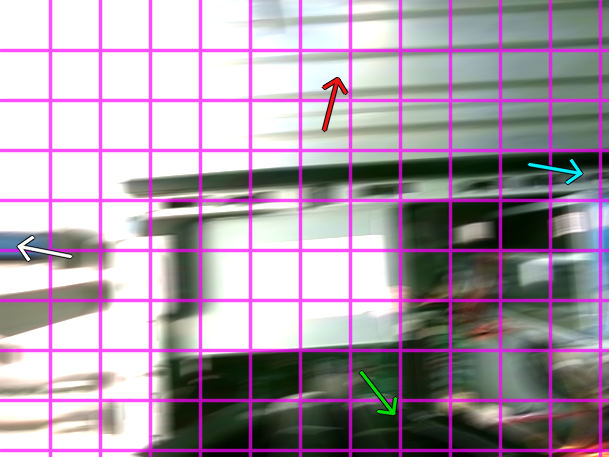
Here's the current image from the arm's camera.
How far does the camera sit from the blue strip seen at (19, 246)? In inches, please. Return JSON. {"result_in": 11.8}
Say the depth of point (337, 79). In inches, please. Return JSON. {"result_in": 15.1}
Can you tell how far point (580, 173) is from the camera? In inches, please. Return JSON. {"result_in": 8.3}
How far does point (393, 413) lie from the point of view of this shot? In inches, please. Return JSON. {"result_in": 4.2}
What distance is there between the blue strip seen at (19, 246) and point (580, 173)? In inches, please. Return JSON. {"result_in": 15.7}
